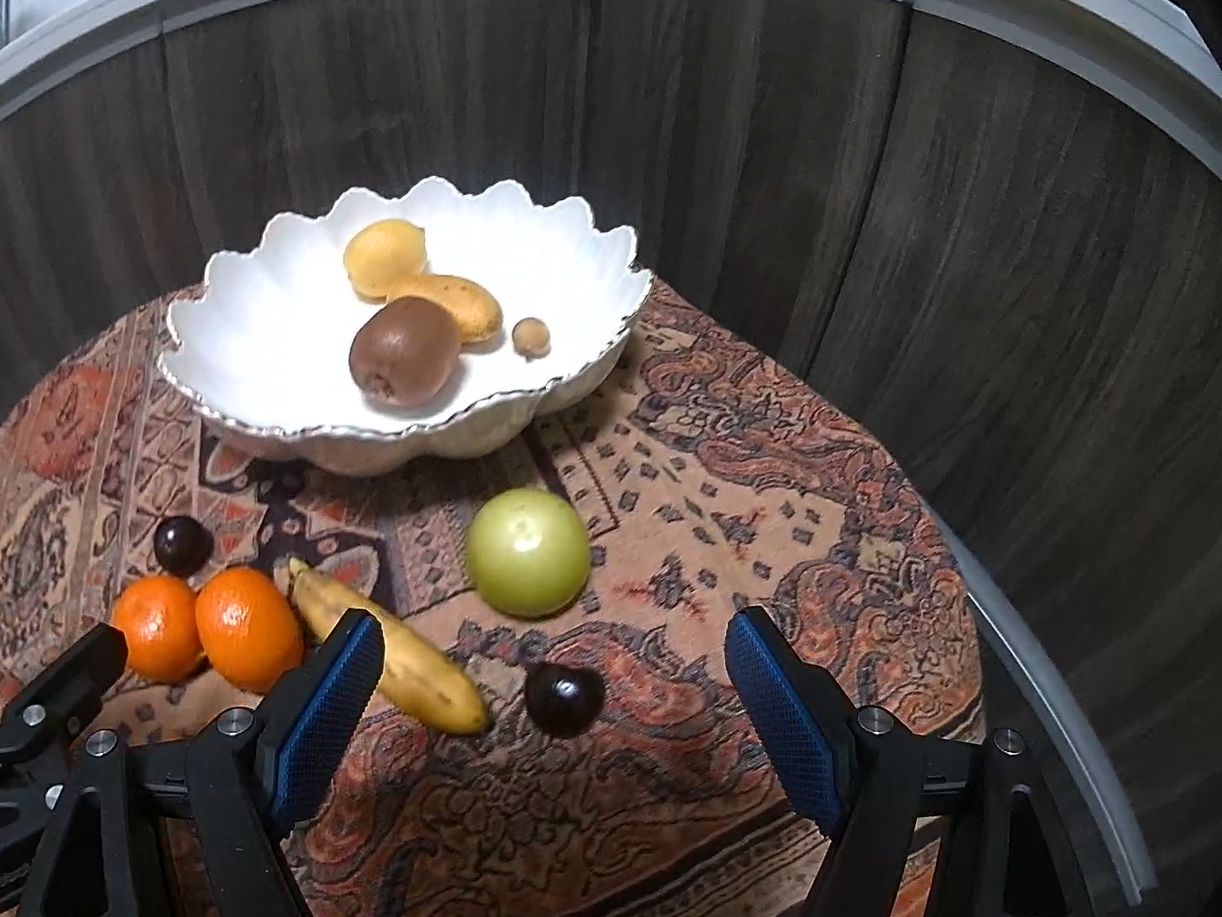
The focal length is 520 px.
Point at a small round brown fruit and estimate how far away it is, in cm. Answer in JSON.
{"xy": [402, 356], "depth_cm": 23.9}
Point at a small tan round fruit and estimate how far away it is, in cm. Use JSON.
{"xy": [384, 253], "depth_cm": 31.5}
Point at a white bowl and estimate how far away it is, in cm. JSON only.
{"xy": [257, 356], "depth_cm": 28.3}
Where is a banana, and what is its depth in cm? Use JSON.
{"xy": [421, 680], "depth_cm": 15.6}
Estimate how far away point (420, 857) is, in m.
0.134
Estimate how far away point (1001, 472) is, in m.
0.239
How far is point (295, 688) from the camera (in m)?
0.079
